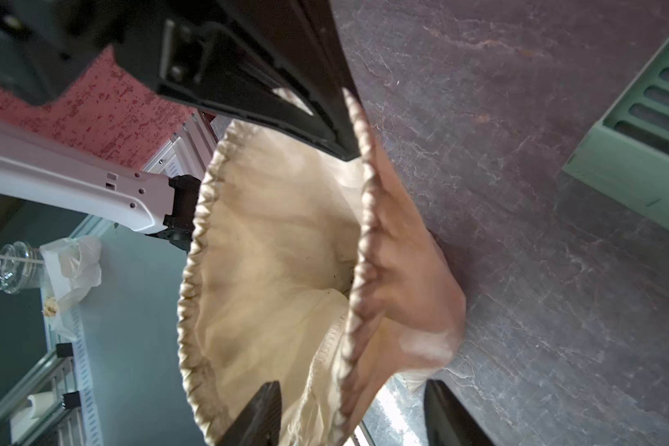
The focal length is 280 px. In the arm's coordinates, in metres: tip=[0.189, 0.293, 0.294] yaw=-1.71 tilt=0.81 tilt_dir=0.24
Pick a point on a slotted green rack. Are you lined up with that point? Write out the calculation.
Slotted green rack: at (661, 154)
Going straight down, the gripper lands at: (351, 397)
Offset right in the picture ≈ 0.208 m
Offset up in the picture ≈ 0.152 m
Picture right, in the arm's axes = (cos(yaw), sin(yaw)) = (cos(-1.71), sin(-1.71)) = (-0.139, -0.990)
Picture up, in the arm's axes = (-sin(yaw), cos(yaw)) = (0.990, -0.139)
Move = offset right · picture right + offset up · picture up = 0.208 · (-0.139, -0.990) + 0.152 · (0.990, -0.139) = (0.122, -0.227) m
Target = tip + move = (0.189, 0.293) + (0.122, -0.227) = (0.311, 0.066) m
Length of the move = √(0.122² + (-0.227)²) = 0.258 m
Lined up (within 0.02 m)? 0.258 ≥ 0.02, so no
